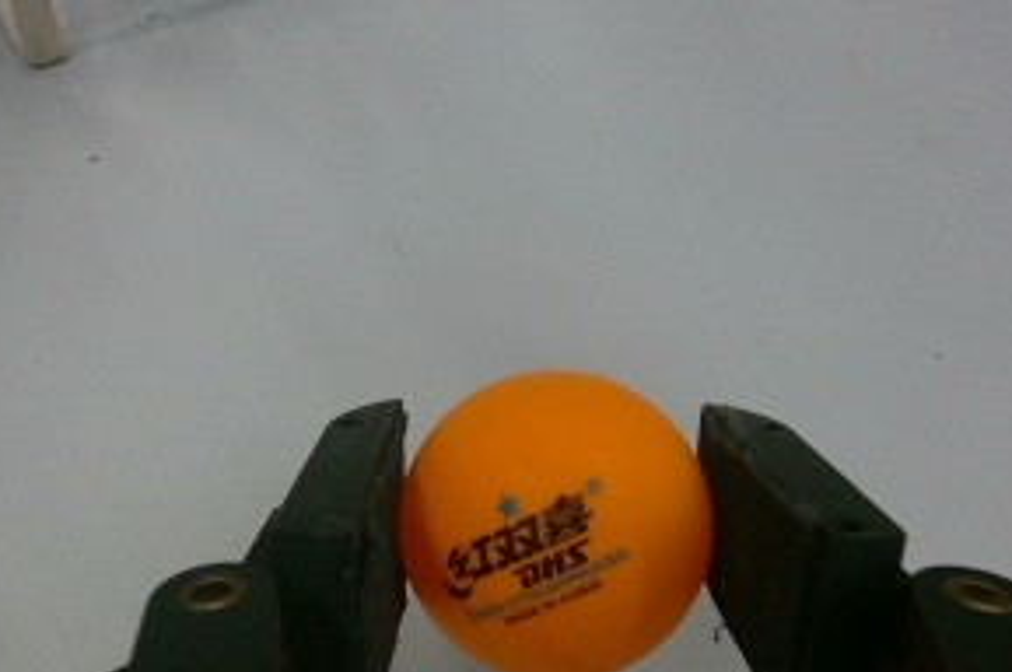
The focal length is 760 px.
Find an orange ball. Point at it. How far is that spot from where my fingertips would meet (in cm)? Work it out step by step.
Where the fingertips would meet: pixel (549, 463), depth ≈ 11.2 cm
Orange ball: pixel (555, 523), depth ≈ 7.0 cm
Ahead = object depth − fingertip depth = 7.0 − 11.2 = -4.2 cm
Right of the fingertips ≈ -0.3 cm
Down from the fingertips ≈ 0.3 cm
Total distance = √(ahead² + right² + down²) = √((-4.2)² + (-0.3)² + 0.3²) = 4.2 cm
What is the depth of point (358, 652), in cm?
7.0
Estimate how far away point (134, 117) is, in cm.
19.7
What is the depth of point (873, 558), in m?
0.07
